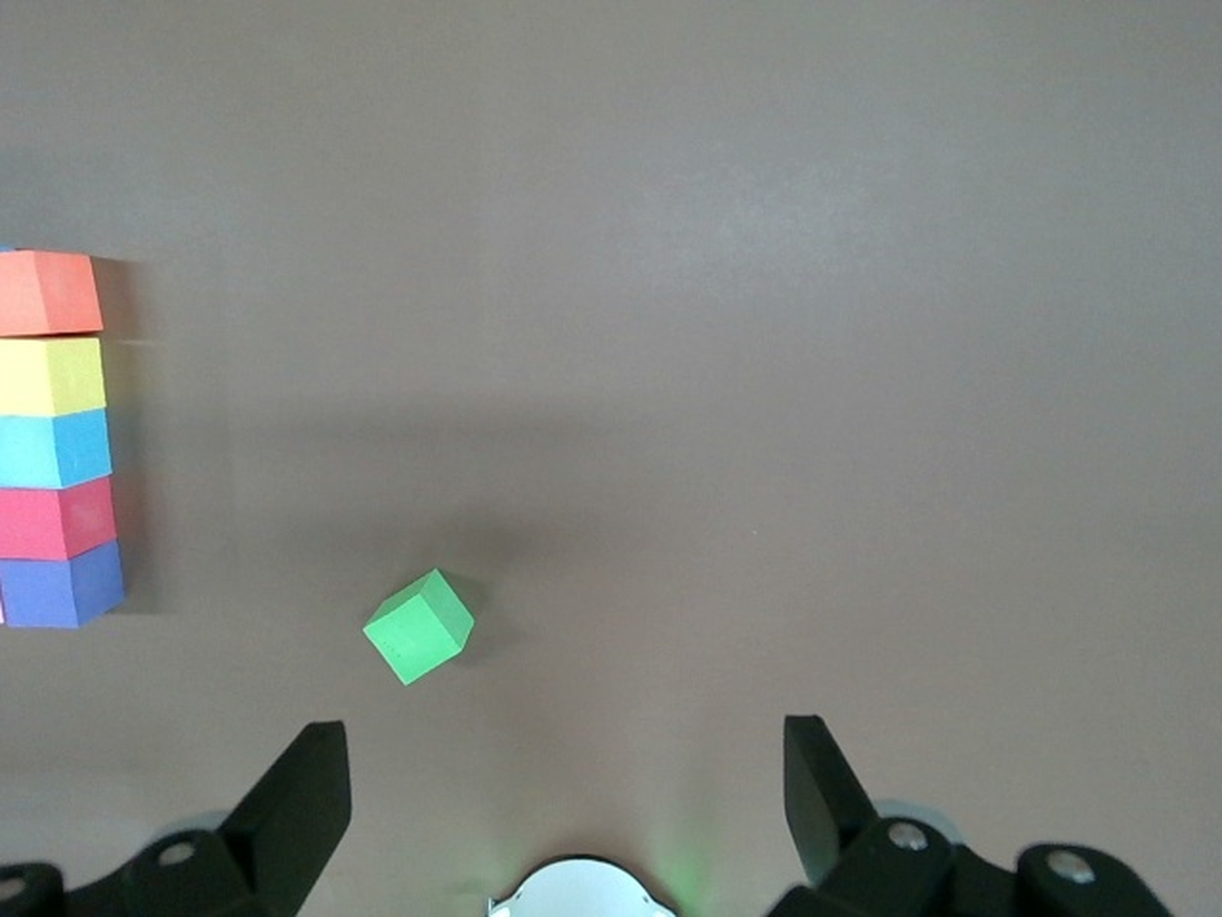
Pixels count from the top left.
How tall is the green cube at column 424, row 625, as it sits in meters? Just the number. 0.061
